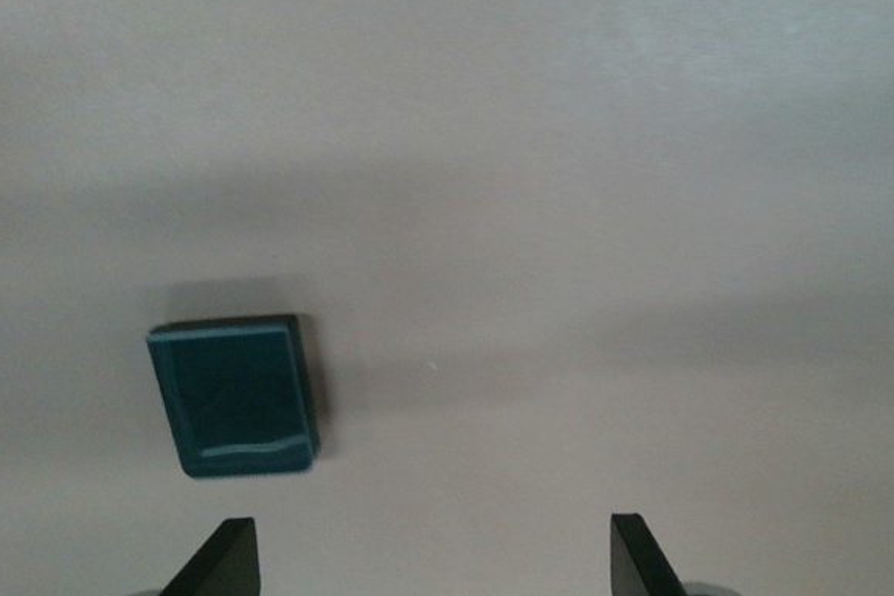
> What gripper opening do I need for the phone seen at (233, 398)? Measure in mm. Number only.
72
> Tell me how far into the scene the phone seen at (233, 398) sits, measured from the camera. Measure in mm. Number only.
295
